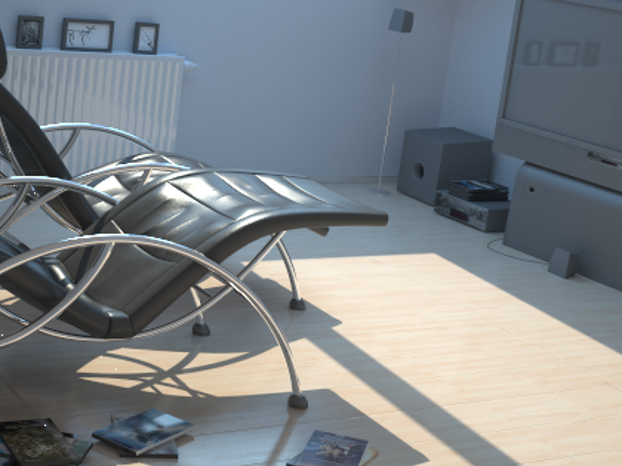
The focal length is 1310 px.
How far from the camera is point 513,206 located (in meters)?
7.45

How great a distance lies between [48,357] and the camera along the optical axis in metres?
4.92

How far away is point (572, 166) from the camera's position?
714cm

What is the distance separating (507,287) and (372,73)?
2310 millimetres

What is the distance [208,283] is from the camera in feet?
19.9

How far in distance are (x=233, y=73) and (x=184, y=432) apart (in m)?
3.91

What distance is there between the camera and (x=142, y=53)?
751cm

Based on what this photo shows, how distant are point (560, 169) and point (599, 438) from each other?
2.60m

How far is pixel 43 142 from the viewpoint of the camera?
5.07 m

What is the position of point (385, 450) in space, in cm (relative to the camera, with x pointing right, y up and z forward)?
(25, -74, 451)

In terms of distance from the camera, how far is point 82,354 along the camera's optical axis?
499 cm

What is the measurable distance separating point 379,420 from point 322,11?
3.96m

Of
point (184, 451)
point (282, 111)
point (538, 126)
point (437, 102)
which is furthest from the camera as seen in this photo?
point (437, 102)

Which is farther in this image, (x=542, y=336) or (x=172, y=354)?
(x=542, y=336)

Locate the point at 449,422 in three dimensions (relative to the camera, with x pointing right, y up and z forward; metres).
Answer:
(0.50, -0.69, 4.83)

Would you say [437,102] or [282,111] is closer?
[282,111]

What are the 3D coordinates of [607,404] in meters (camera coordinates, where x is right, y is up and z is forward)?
(1.16, -0.67, 5.23)

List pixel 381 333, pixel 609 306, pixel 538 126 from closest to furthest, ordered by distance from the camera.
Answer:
1. pixel 381 333
2. pixel 609 306
3. pixel 538 126

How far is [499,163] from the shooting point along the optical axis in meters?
8.39

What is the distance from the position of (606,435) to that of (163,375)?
1.65 m

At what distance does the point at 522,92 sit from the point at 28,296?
157 inches

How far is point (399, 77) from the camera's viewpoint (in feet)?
28.2

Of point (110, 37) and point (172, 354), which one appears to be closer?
point (172, 354)
